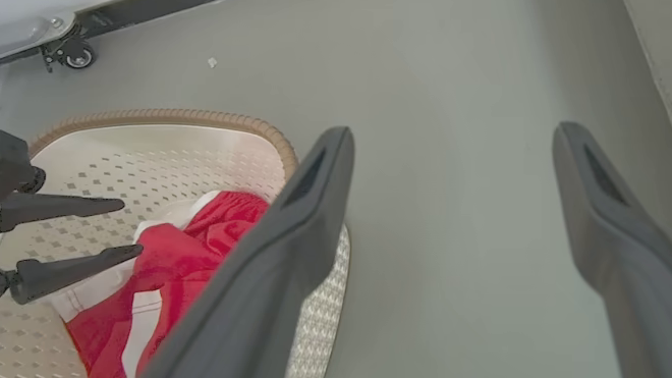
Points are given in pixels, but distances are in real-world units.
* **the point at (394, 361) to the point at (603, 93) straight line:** 11.9 inches
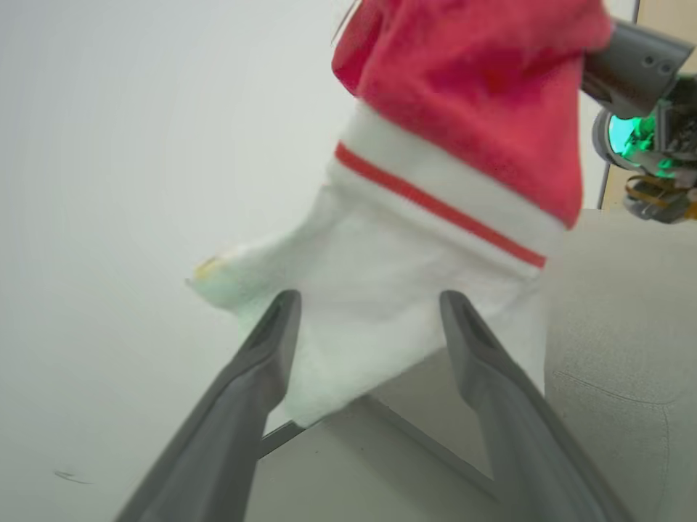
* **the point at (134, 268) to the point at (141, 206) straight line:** 3.4 inches
